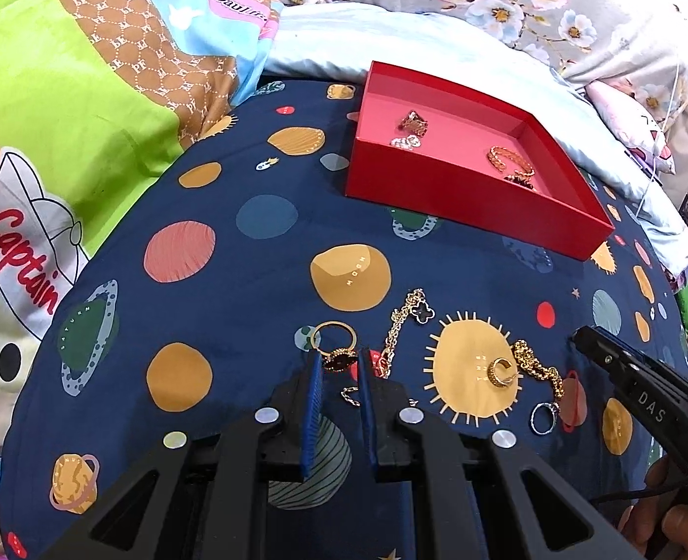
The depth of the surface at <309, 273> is 175 mm.
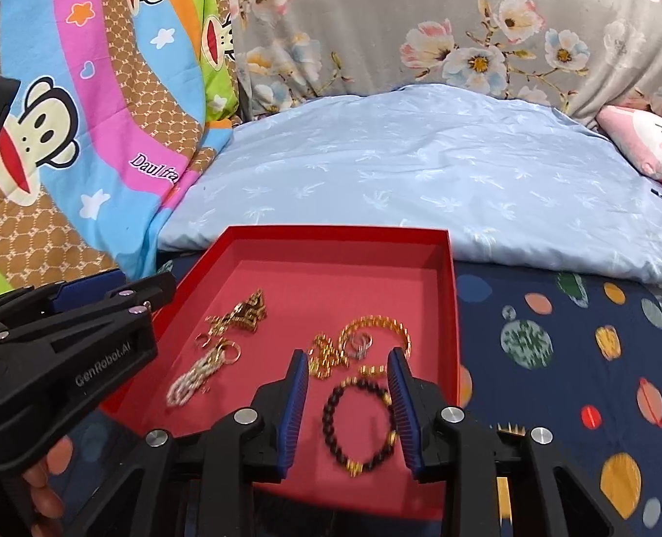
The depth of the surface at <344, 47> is 810 mm.
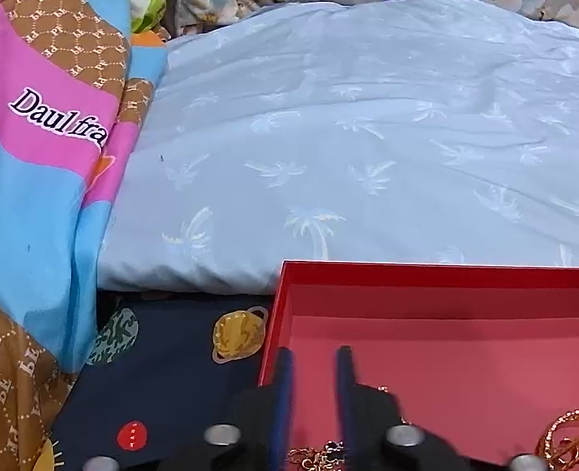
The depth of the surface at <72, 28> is 386 mm.
